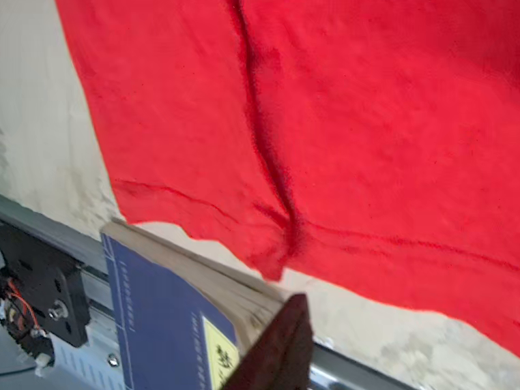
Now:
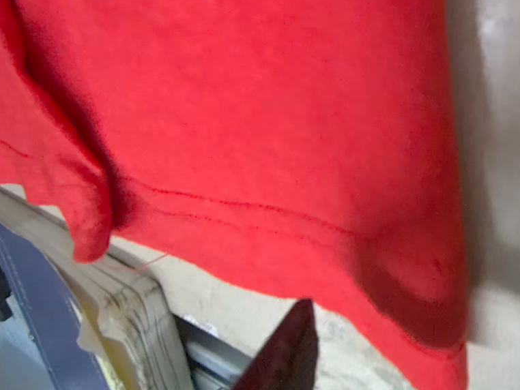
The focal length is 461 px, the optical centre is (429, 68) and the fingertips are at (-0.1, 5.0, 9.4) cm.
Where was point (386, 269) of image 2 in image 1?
out of view
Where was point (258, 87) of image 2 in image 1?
[440, 167]
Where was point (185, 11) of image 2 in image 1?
[395, 117]
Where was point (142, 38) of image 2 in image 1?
[352, 129]
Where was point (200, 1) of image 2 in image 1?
[409, 113]
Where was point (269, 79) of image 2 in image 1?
[450, 163]
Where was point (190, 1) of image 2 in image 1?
[400, 112]
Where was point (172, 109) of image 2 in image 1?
[363, 176]
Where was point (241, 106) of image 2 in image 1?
[423, 177]
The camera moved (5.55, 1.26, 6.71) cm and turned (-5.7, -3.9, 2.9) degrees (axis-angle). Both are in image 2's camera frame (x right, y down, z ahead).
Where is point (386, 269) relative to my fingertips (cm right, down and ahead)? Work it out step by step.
In image 1: out of view, so can't triangulate
Estimated depth ~ 10.5 cm
Right of the camera ~ -1.0 cm
Down from the camera ~ 4.3 cm
Offset = (right, down, depth) - fingertips = (-1.0, 4.3, 10.5) - (-0.1, 5.0, 9.4) = (-0.9, -0.7, 1.1) cm
Would the fingertips close on that exact spot? maybe
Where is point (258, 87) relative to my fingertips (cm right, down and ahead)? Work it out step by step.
In image 1: (440, 167)
Lens distortion: small
With the camera's turn undone = (440, 167) rotated by (5.7, 3.9, -2.9) degrees = (475, 119)
Shift in x = 475 - 258 = 217 px
Pixels from centre = 475 - 429 = 46 px
Depth = (focal length * move right - pixels from centre * move ahead) / shift = (461 * 5.55 - 46 * 6.71) / 217 = (2558.55 - 308.66) / 217 = 2249.89 / 217 = 10.4 cm
Right of the camera = (x - centre x) * depth / focal length = (258 - 429) * 10.4 / 461 = -3.9 cm
Down from the camera = (y - centre y) * depth / focal length = (87 - 68) * 10.4 / 461 = 0.4 cm
Offset = (right, down, depth) - fingertips = (-3.9, 0.4, 10.4) - (-0.1, 5.0, 9.4) = (-3.8, -4.6, 1.0) cm
Would the fingertips close on that exact spot? no
